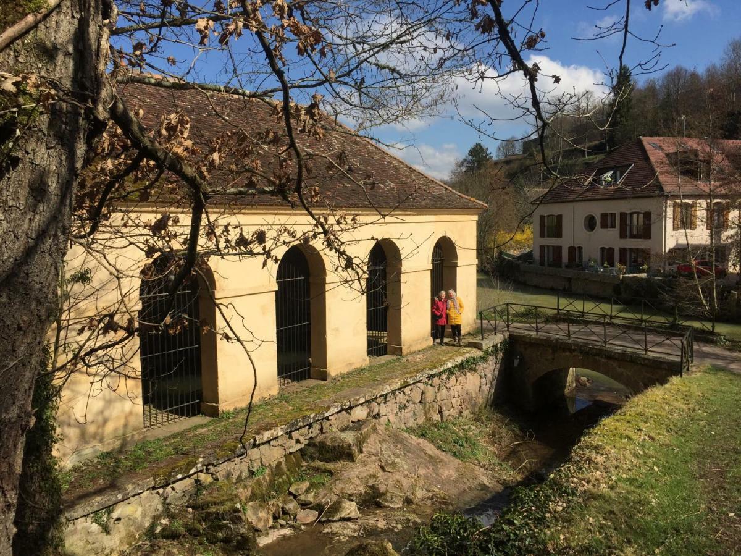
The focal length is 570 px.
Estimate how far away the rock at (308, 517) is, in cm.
914.1
